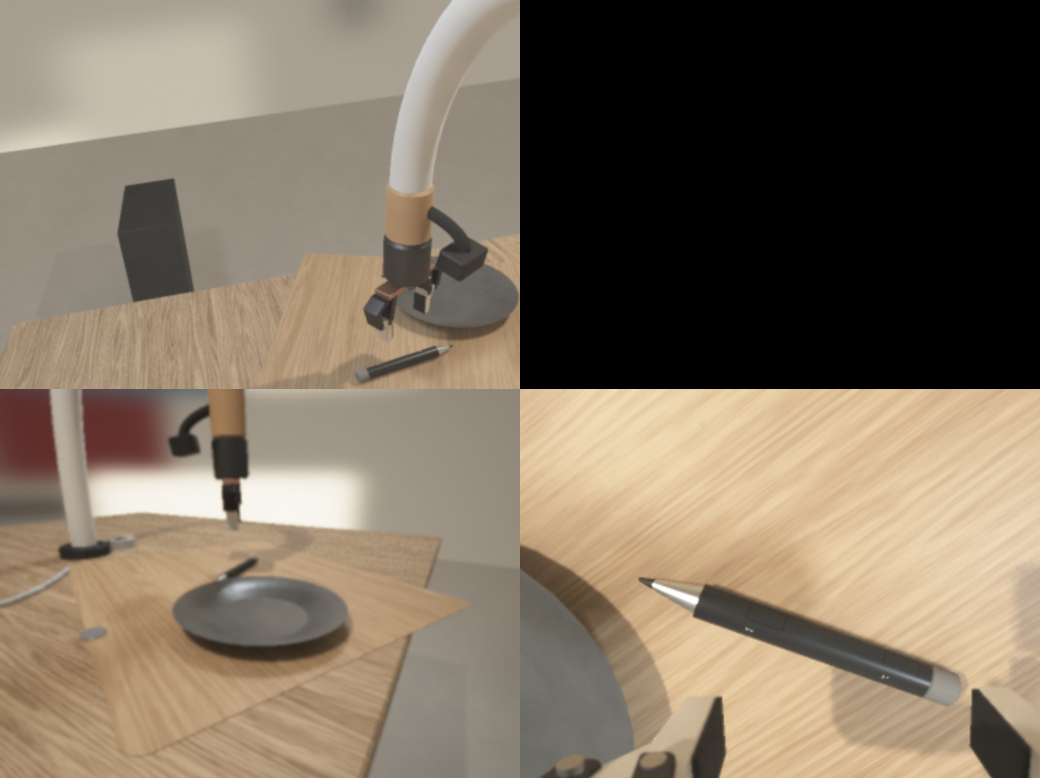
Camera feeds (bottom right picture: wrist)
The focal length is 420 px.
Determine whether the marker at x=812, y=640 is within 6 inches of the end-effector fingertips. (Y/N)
Y.
